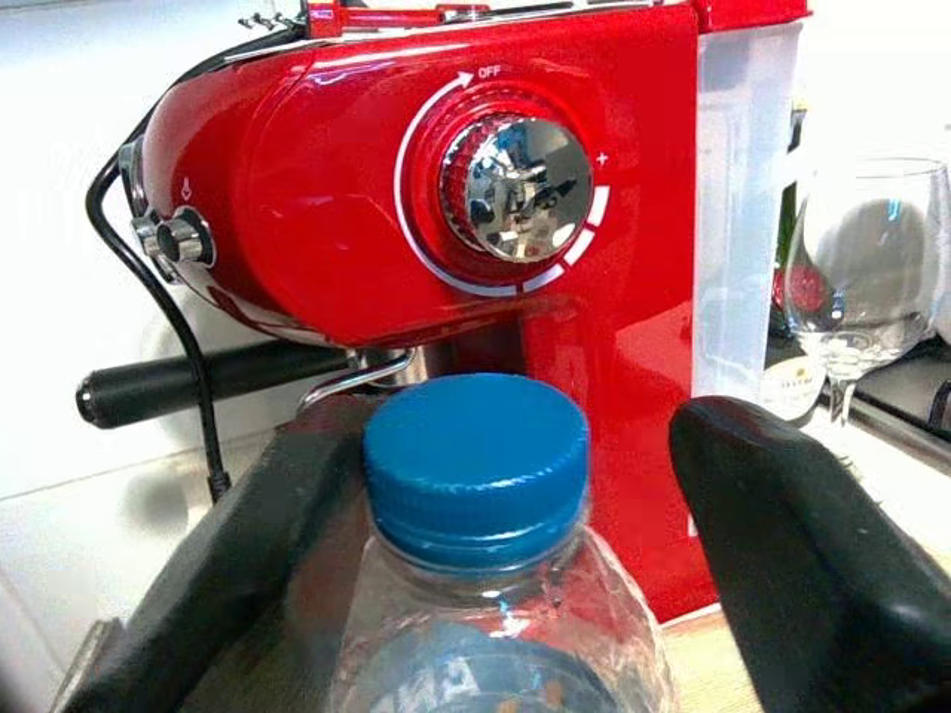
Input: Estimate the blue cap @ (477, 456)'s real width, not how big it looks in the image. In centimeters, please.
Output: 3 cm
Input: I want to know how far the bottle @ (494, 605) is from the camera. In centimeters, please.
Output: 9 cm
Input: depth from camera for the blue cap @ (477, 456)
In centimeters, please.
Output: 8 cm
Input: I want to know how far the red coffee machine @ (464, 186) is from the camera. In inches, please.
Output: 7 in
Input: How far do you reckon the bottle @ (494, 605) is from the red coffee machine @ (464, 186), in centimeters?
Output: 12 cm
